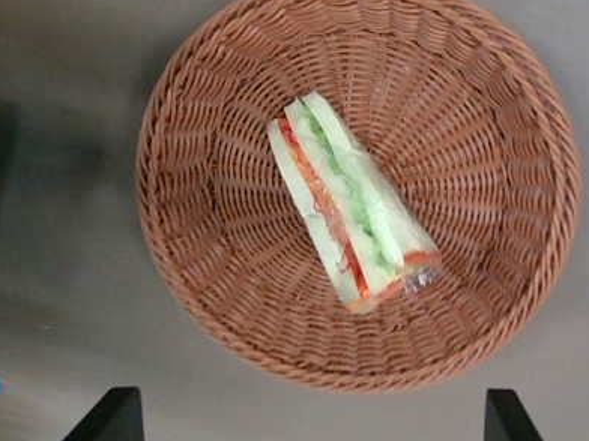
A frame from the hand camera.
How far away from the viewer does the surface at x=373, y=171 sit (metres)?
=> 0.359 metres
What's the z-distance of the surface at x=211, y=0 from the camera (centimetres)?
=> 40.9 centimetres
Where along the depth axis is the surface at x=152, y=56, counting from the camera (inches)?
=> 16.9 inches
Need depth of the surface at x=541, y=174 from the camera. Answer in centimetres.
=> 36.6 centimetres
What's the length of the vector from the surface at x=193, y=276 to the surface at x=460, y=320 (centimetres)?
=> 19.9 centimetres
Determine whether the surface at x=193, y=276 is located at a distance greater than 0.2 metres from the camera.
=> yes
